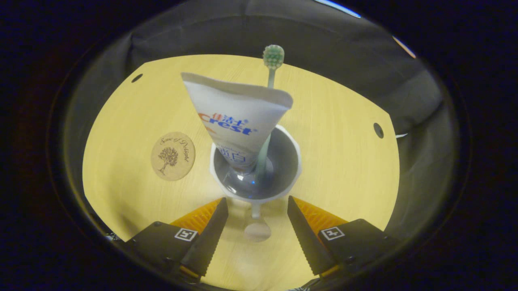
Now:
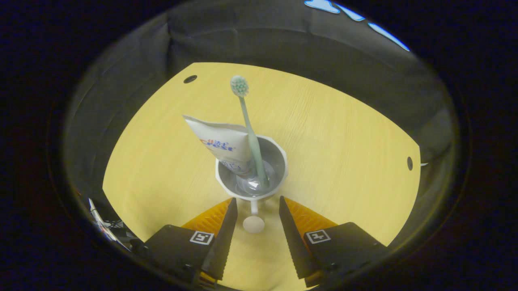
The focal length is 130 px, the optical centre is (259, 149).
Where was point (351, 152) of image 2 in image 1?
[287, 116]
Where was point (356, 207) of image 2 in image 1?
[307, 181]
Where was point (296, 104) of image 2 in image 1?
[222, 79]
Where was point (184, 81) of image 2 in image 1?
[132, 81]
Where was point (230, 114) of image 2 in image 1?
[160, 101]
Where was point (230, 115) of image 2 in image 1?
[159, 102]
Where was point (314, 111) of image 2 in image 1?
[240, 82]
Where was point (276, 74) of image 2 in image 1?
[210, 57]
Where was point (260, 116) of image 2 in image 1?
[183, 97]
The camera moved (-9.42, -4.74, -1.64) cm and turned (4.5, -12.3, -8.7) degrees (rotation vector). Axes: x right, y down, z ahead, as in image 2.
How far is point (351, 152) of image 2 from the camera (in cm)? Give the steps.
Match in image 1: (287, 116)
Lens distortion: too large to triangulate
Depth by eye ≈ 23.9 cm
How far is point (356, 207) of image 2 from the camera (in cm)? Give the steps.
Match in image 1: (307, 181)
Lens distortion: too large to triangulate
Depth by eye ≈ 18.9 cm
